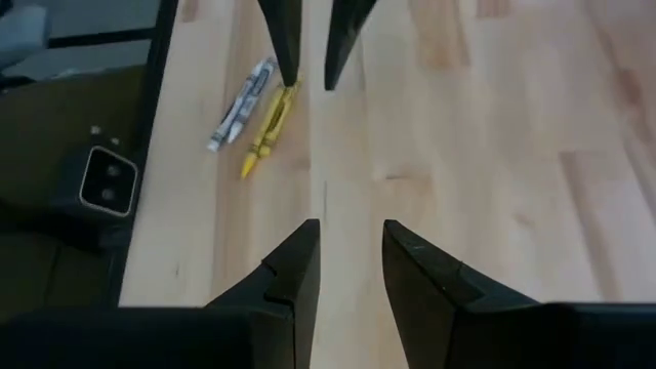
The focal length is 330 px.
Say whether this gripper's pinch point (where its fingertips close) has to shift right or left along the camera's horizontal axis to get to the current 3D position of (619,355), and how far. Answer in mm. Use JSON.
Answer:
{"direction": "right", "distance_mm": 22}

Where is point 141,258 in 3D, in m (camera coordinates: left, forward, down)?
(0.136, 0.245, 0.056)

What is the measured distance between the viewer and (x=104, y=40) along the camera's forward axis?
154.2cm

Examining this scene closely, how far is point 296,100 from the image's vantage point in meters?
0.276

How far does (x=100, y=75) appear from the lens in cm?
51.6

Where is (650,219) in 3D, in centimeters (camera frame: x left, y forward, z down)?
(-20.4, 20.7, 2.3)

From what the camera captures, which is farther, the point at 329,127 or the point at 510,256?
the point at 329,127

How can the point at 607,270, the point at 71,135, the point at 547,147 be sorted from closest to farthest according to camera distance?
the point at 607,270, the point at 547,147, the point at 71,135

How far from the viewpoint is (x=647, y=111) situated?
0.232m

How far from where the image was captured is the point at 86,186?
216 mm

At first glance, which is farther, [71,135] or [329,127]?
[71,135]

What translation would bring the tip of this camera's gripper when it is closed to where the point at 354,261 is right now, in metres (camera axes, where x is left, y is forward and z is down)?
(-0.008, 0.114, 0.034)

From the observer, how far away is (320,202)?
242 mm

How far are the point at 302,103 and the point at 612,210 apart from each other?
229mm

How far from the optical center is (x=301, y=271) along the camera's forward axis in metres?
0.070

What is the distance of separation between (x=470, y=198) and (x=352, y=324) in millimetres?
116

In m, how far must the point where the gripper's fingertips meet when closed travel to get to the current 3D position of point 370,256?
0.120

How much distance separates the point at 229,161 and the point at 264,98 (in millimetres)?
62

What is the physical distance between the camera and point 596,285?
0.651ft

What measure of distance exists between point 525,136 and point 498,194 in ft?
0.163

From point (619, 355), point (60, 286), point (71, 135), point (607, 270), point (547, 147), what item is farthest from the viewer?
point (71, 135)

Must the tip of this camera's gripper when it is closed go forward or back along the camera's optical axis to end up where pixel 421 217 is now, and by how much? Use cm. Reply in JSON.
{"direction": "forward", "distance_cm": 11.9}

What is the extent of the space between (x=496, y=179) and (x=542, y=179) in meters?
0.030

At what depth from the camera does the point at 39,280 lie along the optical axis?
1.352ft

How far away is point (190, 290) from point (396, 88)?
21.7 centimetres

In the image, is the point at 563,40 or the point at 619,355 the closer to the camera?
the point at 619,355

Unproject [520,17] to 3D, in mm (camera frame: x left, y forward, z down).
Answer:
(-162, 275, -138)
